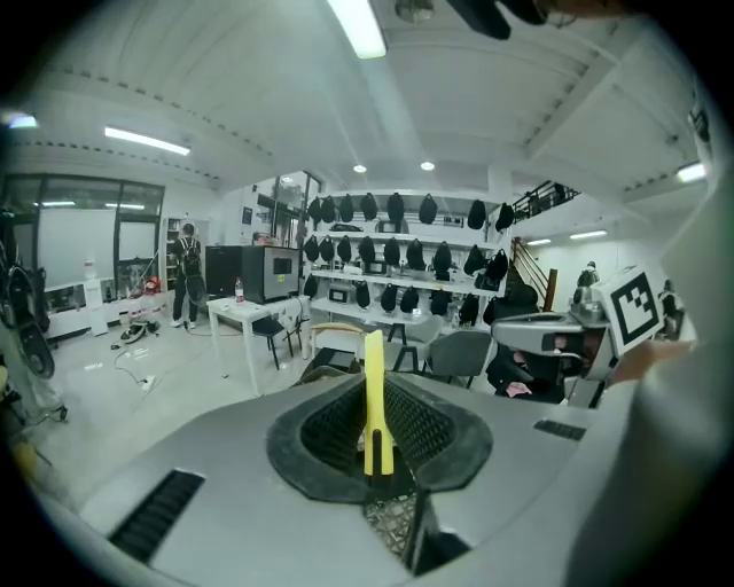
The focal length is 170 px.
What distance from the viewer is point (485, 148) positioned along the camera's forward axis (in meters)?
1.549

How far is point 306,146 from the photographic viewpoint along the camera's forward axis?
6.551 feet

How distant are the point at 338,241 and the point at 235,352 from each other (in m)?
1.832

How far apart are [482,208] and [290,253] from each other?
168.7 centimetres

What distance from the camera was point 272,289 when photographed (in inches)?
52.08

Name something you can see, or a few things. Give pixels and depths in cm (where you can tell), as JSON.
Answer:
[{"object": "knife", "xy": [375, 391]}, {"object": "white table", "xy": [247, 315], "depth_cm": 105.7}]

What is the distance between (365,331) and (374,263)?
102.9cm

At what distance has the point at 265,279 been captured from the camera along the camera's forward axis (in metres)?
1.239

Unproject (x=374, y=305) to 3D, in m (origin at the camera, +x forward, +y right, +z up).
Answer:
(1.850, 0.056, -0.151)

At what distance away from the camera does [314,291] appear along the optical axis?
70.70 inches

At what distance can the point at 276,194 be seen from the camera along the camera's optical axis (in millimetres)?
4811

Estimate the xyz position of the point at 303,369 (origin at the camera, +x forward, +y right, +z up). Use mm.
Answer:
(1651, -688, -818)

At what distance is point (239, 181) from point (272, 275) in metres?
3.236

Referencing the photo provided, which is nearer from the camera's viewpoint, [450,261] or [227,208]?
[450,261]

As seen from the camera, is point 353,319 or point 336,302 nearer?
point 336,302

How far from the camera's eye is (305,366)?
67.39 inches

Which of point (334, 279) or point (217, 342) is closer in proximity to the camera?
point (217, 342)

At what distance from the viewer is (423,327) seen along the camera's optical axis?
1456mm
